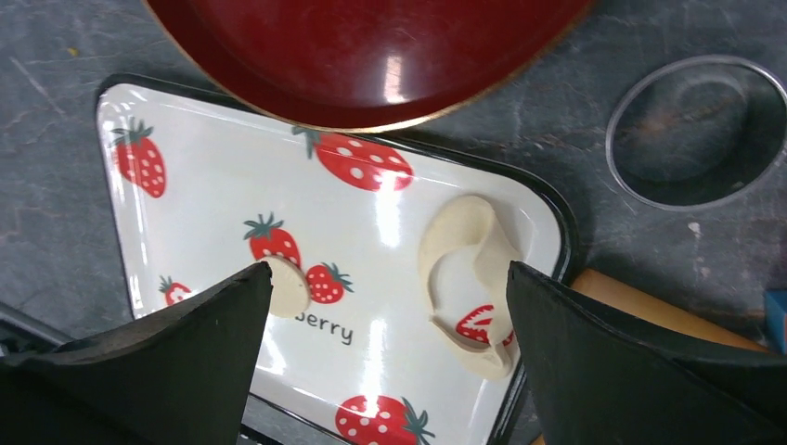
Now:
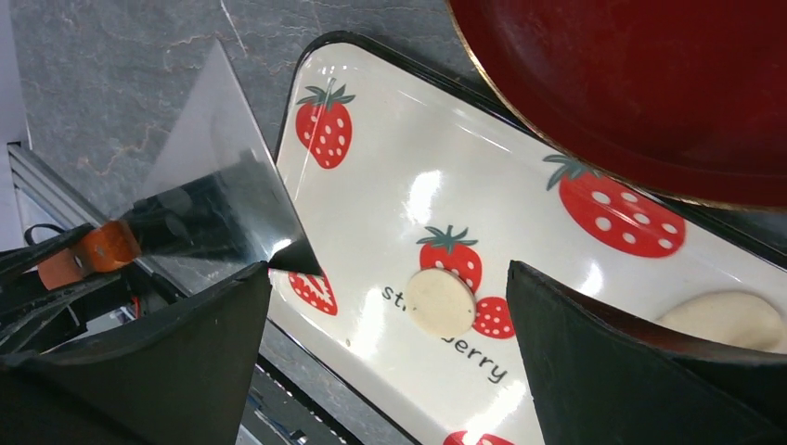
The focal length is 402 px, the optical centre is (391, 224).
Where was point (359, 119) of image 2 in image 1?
[163, 146]
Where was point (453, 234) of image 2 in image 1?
[265, 221]
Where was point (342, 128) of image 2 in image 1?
[155, 157]
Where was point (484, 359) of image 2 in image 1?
[332, 325]
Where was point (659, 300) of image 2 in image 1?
[419, 225]
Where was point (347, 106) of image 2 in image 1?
[150, 137]
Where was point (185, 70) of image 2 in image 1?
[25, 147]
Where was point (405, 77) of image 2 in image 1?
[174, 99]
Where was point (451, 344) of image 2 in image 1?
[304, 321]
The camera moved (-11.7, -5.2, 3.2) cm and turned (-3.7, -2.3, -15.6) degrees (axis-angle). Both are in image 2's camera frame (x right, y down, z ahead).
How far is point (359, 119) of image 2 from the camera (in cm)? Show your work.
Same point in image 1: (163, 146)
Lens distortion: small
Corrected for the turn = (163, 146) rotated by (3.7, 2.3, 15.6) degrees = (212, 64)
Shift in x = 212 - 359 = -147 px
Pixels from centre = 212 - 391 = -179 px
Depth = (focal length · move right - pixels from centre · move ahead) / shift = (402 · (-11.7) - (-179) · 3.2) / (-147) = (-4703.4 - (-572.8)) / (-147) = -4130.6 / (-147) = 28.1 cm
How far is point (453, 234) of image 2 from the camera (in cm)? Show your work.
Same point in image 1: (265, 221)
Lens distortion: small
Corrected for the turn = (265, 221) rotated by (3.7, 2.3, 15.6) degrees = (291, 164)
Shift in x = 291 - 453 = -162 px
Pixels from centre = 291 - 391 = -100 px
Depth = (focal length · move right - pixels from centre · move ahead) / shift = (402 · (-11.7) - (-100) · 3.2) / (-162) = (-4703.4 - (-320)) / (-162) = -4383.4 / (-162) = 27.1 cm
